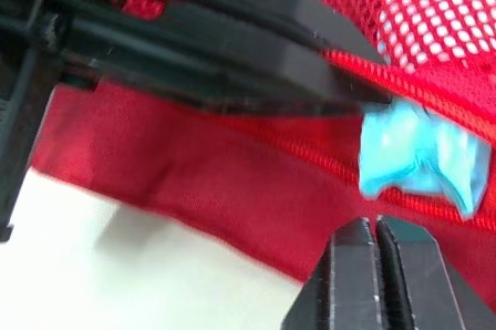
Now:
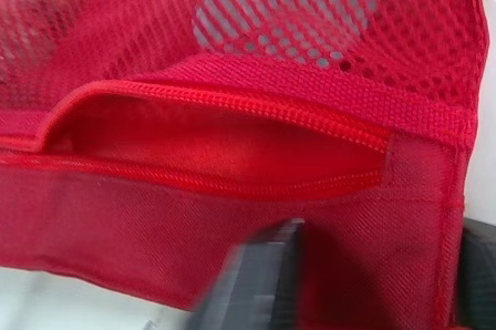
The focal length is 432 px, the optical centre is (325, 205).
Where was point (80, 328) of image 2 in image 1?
out of view
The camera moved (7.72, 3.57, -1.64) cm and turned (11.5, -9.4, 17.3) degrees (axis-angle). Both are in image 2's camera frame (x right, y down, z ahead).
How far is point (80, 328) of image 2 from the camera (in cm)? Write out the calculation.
Same point in image 1: out of view, so can't triangulate
Estimated depth: about 12.5 cm
